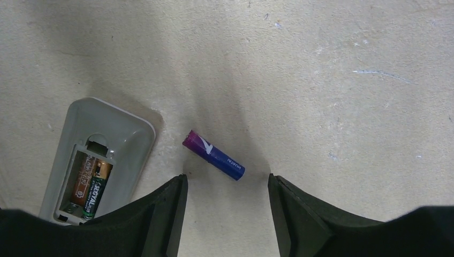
(1) Sorting detections by x descending, would the brown battery at (89, 165) come after or before an object sitting exactly at the image centre?
Solution: After.
(2) If the green battery at (98, 182) gets towed away from the middle of the image, which side goes first, left or right?
Solution: Left.
(3) If the camera had to dodge the green battery at (98, 182), which way should it dodge, right or left?
Solution: Right.
(4) If this photo were flipped vertically, which side would the brown battery at (89, 165) be on, right or left?
Solution: Left.
